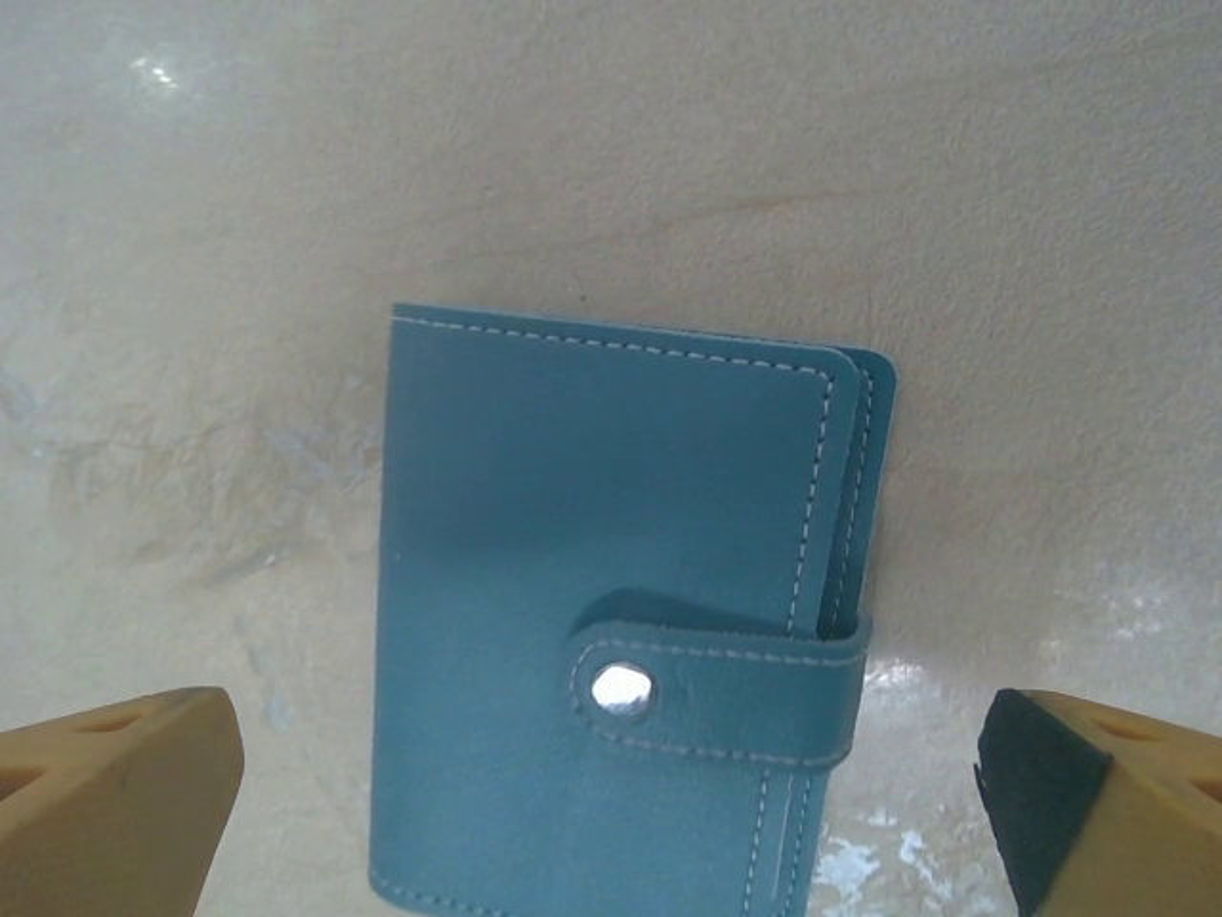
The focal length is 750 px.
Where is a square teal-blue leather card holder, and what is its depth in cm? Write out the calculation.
Location: (631, 511)
Edges: (379, 605), (864, 652)
Span in the image = √((864 − 379)² + (652 − 605)²) = 487 px
True span ≈ 7.5 cm
Depth = focal length × true span / span in the image = 750 × 7.5 / 487 = 11.6 cm
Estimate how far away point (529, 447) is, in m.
0.11
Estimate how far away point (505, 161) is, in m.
0.12
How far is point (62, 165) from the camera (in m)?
0.15
